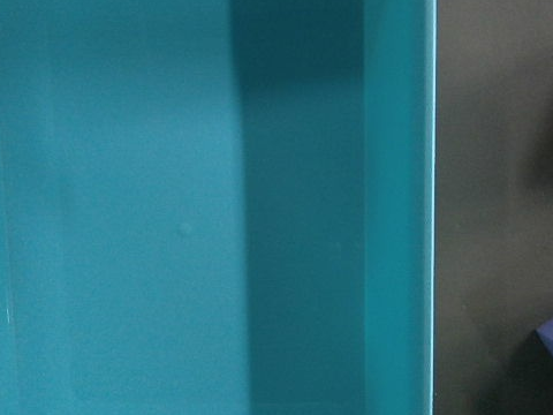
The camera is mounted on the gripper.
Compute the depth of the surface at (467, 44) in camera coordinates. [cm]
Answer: 32
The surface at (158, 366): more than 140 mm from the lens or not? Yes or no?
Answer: Yes.
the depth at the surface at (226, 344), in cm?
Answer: 33
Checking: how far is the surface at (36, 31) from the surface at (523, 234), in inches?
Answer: 12
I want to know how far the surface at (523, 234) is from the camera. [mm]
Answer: 329
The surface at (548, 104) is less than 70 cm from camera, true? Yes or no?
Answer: Yes.
